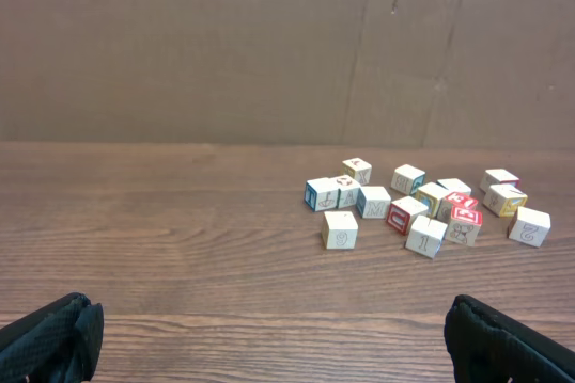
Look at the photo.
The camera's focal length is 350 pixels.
The animal cube seen at 530,224 is the target. Which way does the A-lettered cube seen at 428,229 have to move in the image to reach it, right or left?

right

Does the width of the lettered cube seen at 406,208 fall short of 1.9 centimeters? Reply YES or NO.

NO

If the lettered cube seen at 406,208 marks the destination, how far should the A-lettered cube seen at 428,229 travel left/right, up/down and forward/back as the camera sees it? (Unit: centimeters) No need to be exact.

1 centimeter left; 2 centimeters up; 3 centimeters forward

